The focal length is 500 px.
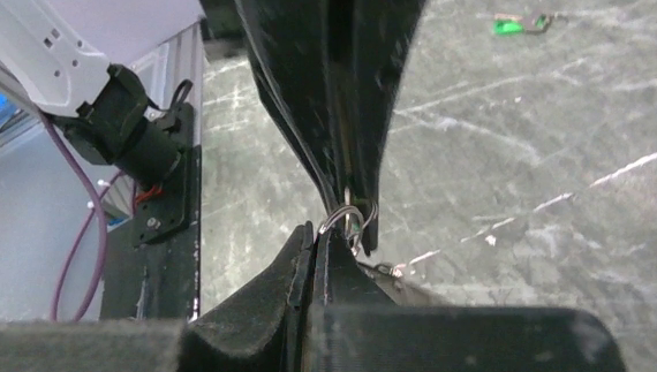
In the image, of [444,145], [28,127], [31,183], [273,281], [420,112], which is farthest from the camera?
[28,127]

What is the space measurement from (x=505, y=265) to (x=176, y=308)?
11.56 inches

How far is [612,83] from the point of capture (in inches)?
14.58

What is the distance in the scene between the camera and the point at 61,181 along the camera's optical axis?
2.317 ft

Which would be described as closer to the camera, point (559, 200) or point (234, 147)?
point (559, 200)

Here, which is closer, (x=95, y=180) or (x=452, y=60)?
(x=452, y=60)

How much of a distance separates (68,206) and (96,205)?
0.083 m

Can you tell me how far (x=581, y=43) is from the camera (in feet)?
1.326

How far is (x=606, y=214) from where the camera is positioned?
0.320m

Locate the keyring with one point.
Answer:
(347, 218)

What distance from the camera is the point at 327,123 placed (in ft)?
0.516

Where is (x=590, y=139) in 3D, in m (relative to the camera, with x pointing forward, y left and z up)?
(0.355, -0.190, 0.033)

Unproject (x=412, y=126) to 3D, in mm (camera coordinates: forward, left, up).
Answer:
(446, -75, 54)

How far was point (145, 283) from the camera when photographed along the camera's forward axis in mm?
497

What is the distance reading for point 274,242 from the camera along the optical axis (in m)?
0.450

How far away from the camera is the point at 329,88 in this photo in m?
0.150

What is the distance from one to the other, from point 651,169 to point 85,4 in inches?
29.03

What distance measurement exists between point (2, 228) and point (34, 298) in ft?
0.638
